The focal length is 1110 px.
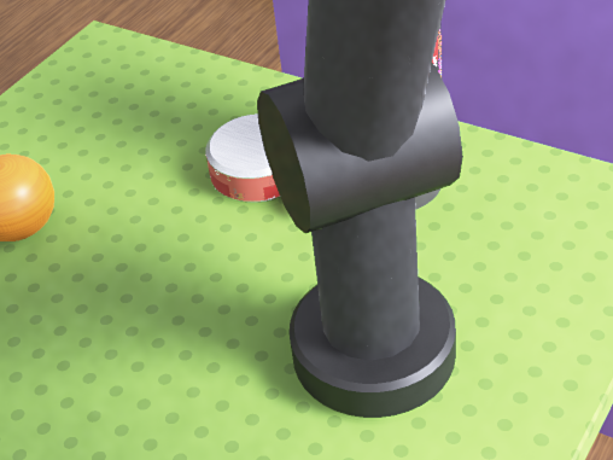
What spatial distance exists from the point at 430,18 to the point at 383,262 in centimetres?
20.3

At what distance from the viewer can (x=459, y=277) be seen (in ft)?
2.798

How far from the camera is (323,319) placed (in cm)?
76.3

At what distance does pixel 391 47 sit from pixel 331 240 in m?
0.182

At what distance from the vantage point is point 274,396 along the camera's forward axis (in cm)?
78.5

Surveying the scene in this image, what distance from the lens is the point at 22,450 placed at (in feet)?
2.522

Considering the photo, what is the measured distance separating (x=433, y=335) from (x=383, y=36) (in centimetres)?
29.3

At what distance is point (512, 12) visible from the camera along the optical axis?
4.297 ft

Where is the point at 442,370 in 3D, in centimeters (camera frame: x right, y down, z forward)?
(9.1, 9.4, 75.9)

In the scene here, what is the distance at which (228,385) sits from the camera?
795mm

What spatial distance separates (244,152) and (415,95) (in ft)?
1.171

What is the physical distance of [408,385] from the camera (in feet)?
2.436

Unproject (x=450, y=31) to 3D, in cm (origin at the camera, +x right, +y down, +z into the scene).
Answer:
(17.9, -24.5, 137.6)

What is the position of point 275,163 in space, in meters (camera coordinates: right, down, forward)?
(-0.019, -0.041, 0.679)

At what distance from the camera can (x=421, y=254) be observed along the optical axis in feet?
2.868

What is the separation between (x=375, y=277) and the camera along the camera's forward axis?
27.66 inches
